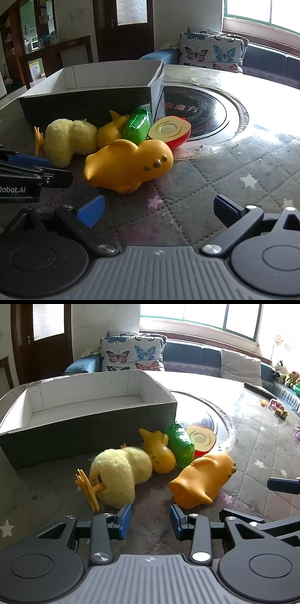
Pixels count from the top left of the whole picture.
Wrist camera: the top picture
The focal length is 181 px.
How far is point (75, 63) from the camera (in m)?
2.315
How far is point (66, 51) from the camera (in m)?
2.189
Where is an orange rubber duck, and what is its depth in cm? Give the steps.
Pixel: (129, 167)
Edges: (90, 184), (165, 143)
Size in pixels = √((165 − 90)² + (184 − 143)²) = 85 px
Actual size ≈ 8.7 cm
Distance = focal length × actual size ÷ size in pixels = 181 × 8.7 ÷ 85 = 18.5 cm
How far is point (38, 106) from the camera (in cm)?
27.3
